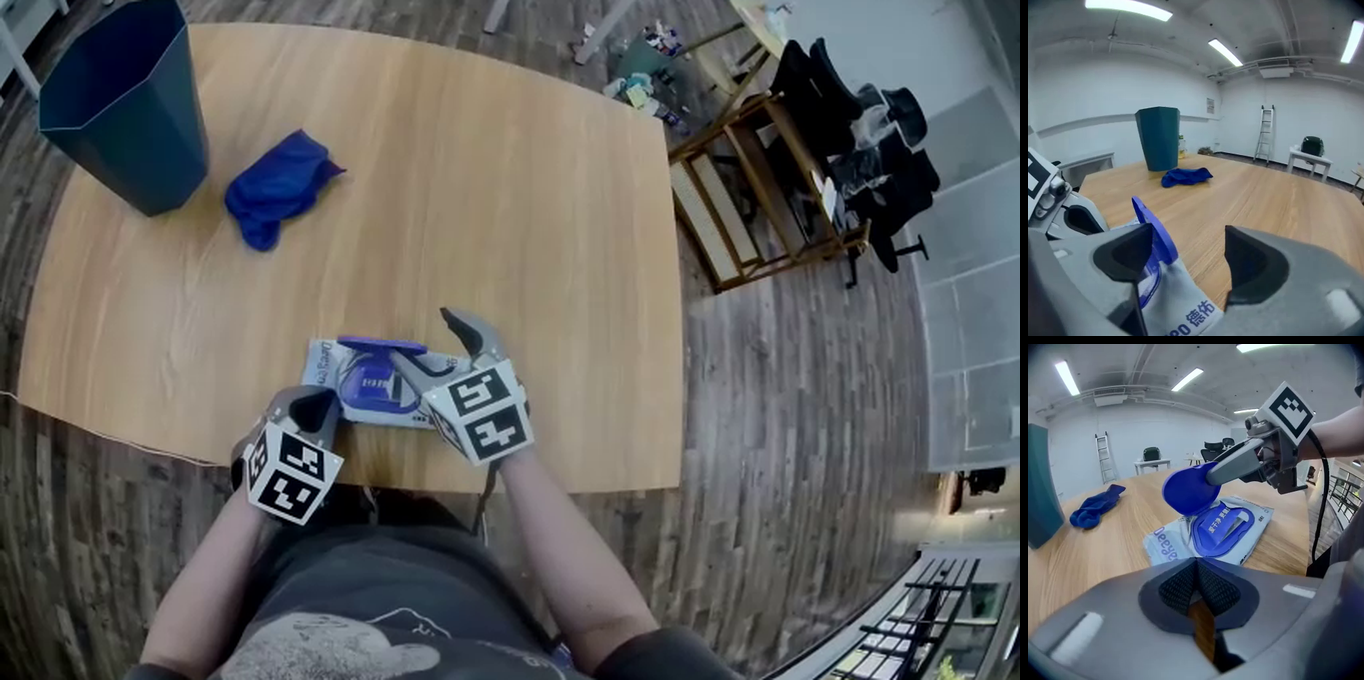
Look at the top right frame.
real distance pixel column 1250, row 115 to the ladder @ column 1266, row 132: 82.8cm.
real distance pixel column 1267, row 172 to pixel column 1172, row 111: 51.9cm.
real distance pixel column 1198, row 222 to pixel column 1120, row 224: 16.8cm.
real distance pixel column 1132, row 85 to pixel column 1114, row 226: 291.6cm.
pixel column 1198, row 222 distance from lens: 19.9cm.
